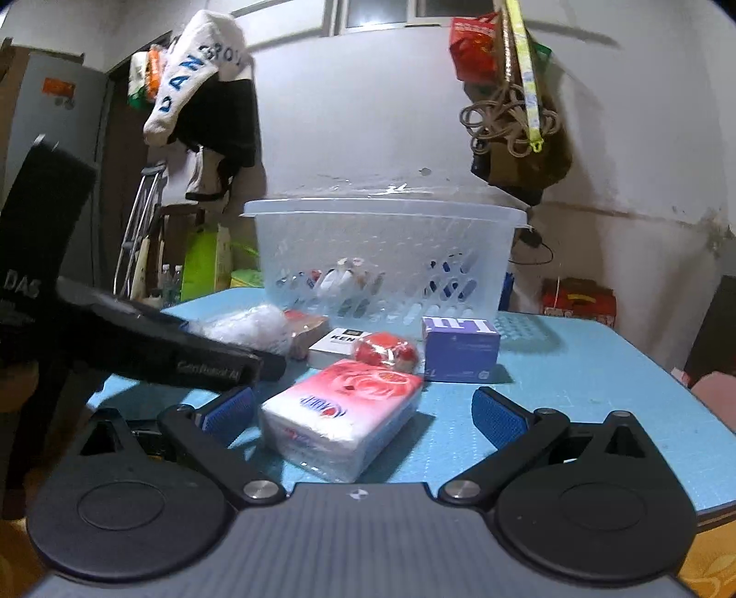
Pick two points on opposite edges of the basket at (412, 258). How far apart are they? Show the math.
True span: about 24.0 cm
Opposite edges: (260, 263), (506, 271)
Span in the image = sqrt((506 - 260)^2 + (271 - 263)^2) = 246 px
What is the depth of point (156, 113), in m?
0.819
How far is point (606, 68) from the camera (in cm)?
74.5
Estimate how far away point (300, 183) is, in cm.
120.9
